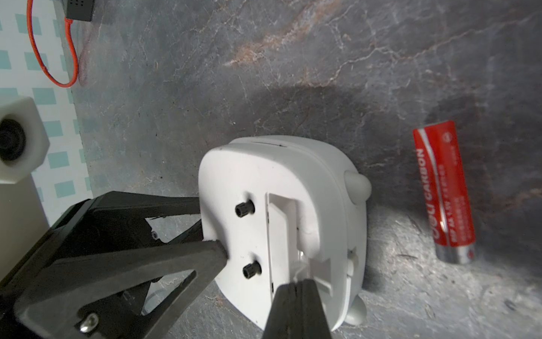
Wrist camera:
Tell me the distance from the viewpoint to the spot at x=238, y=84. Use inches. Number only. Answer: 6.6
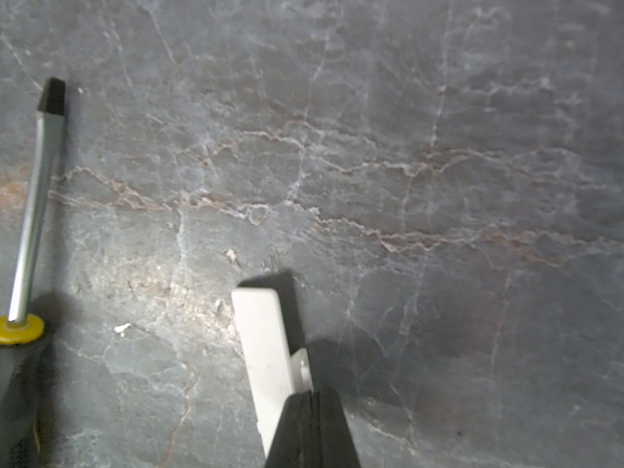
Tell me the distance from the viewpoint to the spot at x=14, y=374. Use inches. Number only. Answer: 4.3
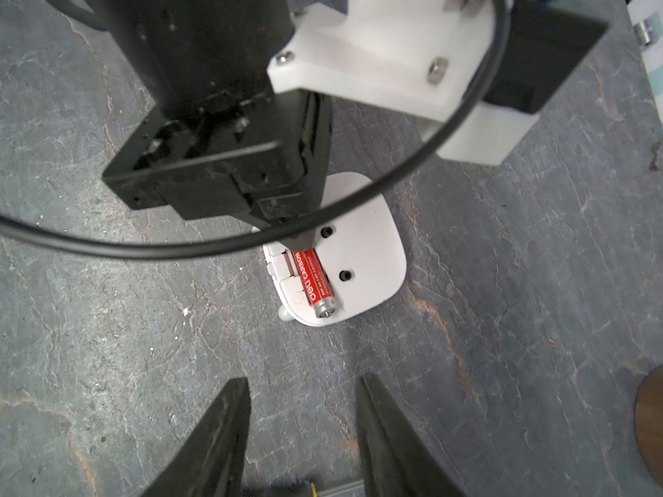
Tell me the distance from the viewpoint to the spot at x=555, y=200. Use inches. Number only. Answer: 11.4
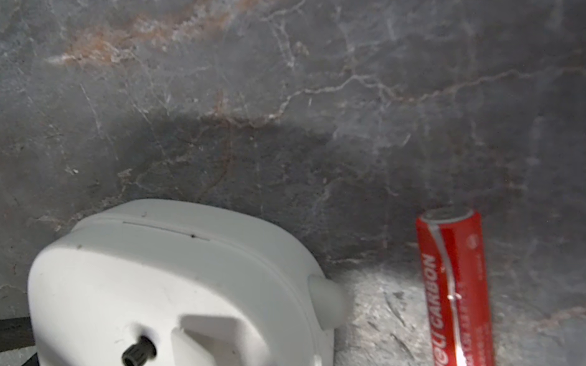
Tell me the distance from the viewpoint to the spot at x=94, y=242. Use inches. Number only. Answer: 4.3
